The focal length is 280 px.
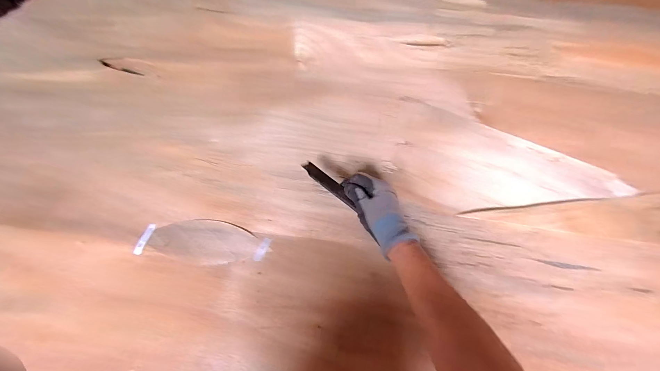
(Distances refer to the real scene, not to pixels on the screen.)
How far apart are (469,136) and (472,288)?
0.979ft

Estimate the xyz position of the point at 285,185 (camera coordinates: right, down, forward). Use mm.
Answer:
(-89, 0, 553)

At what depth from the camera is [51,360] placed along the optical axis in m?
0.43

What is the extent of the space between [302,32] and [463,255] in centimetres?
67.9

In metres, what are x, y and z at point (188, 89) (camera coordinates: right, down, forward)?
(-0.335, -0.226, 0.656)

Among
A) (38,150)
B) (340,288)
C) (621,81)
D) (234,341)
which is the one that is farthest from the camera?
(621,81)

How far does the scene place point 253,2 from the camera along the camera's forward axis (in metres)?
0.86

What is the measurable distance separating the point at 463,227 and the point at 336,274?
241mm

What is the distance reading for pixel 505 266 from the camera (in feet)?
1.51

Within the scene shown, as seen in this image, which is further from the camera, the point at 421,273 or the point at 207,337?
the point at 207,337

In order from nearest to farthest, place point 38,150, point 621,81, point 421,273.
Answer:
point 421,273, point 38,150, point 621,81

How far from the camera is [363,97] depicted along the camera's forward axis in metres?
0.67

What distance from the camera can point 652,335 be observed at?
41.2cm

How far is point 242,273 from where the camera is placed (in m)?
0.46

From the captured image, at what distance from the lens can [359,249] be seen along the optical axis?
0.49 meters

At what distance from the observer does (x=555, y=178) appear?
0.55m

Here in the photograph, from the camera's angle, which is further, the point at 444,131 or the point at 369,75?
the point at 369,75

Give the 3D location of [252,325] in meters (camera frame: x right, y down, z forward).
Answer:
(-0.119, 0.213, 0.424)

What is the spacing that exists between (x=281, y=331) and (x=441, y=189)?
1.262ft

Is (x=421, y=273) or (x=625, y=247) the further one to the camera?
(x=625, y=247)

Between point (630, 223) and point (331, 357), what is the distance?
0.57 metres

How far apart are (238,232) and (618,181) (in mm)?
734

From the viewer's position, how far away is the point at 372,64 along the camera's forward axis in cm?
72.0
